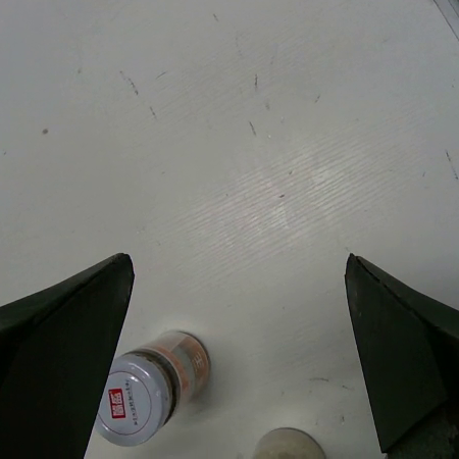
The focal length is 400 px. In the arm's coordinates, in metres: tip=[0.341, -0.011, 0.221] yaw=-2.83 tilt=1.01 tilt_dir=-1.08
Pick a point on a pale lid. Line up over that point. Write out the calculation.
Pale lid: at (136, 402)
Going straight down, the gripper lands at: (310, 261)
Gap right in the picture ≈ -0.110 m
Gap up in the picture ≈ -0.100 m
Picture right, in the arm's axes = (cos(yaw), sin(yaw)) = (cos(-2.83), sin(-2.83)) = (-0.952, -0.307)
Picture up, in the arm's axes = (-sin(yaw), cos(yaw)) = (0.307, -0.952)
Move = gap right × picture right + gap up × picture up = -0.110 × (-0.952, -0.307) + (-0.100) × (0.307, -0.952) = (0.074, 0.129) m
Target = tip + move = (0.341, -0.011) + (0.074, 0.129) = (0.415, 0.118) m
Distance to move = √(0.074² + 0.129²) = 0.149 m
Lined up before the move (within 0.02 m)? 0.149 ≥ 0.02, so no
